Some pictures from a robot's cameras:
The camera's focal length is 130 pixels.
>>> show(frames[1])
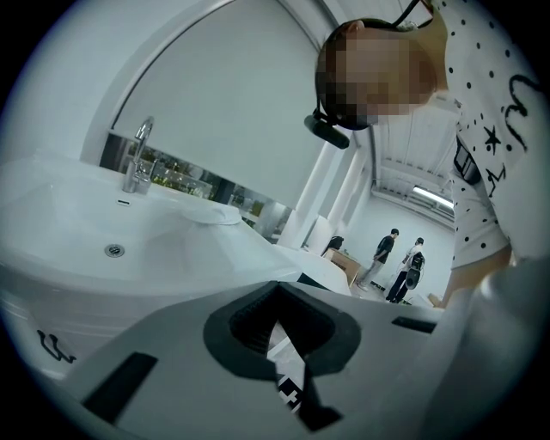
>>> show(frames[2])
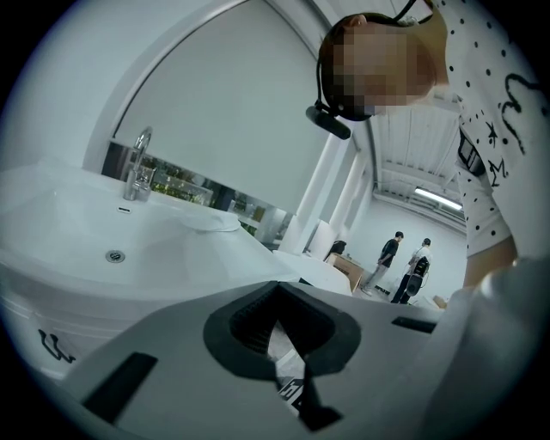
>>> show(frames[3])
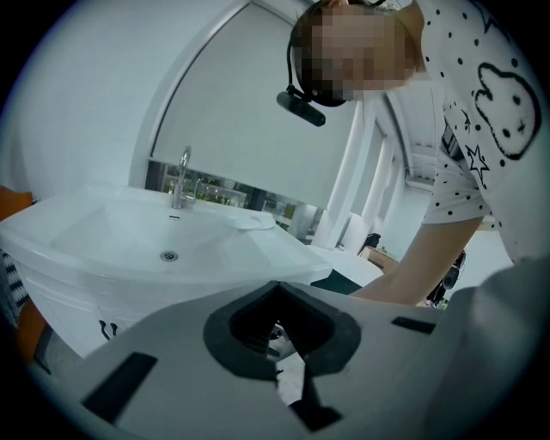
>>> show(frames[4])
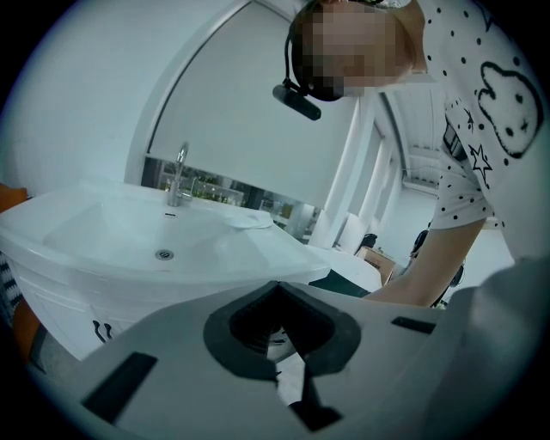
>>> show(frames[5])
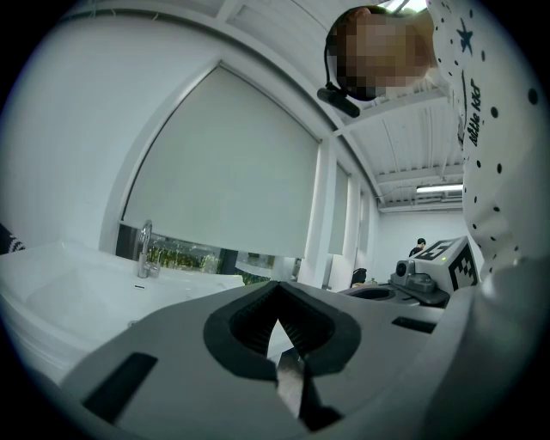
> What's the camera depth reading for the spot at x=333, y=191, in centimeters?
148cm
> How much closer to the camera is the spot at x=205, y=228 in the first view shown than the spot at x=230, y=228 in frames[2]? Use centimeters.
14cm
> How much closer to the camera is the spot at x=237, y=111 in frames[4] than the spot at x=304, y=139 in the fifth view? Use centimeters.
79cm
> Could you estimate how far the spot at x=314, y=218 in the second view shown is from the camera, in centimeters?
138cm
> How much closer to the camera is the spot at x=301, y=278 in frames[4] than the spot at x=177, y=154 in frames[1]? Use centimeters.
19cm
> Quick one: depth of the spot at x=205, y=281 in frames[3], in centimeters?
20cm
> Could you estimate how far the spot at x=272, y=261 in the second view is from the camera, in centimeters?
43cm
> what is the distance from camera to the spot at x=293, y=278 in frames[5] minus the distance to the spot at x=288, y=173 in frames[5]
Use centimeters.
41cm
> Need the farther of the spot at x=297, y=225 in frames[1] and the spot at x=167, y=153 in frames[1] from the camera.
the spot at x=297, y=225 in frames[1]
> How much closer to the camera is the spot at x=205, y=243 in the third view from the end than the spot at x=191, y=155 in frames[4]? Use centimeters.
11cm
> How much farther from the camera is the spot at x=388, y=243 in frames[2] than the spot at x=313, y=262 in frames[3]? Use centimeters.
208cm
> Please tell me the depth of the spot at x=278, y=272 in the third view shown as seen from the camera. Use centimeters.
30cm
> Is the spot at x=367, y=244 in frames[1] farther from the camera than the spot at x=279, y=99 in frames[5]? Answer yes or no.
yes
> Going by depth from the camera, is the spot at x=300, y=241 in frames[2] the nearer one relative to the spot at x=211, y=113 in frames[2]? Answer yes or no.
no
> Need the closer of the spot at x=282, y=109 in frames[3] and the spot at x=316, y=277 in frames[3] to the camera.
the spot at x=316, y=277 in frames[3]
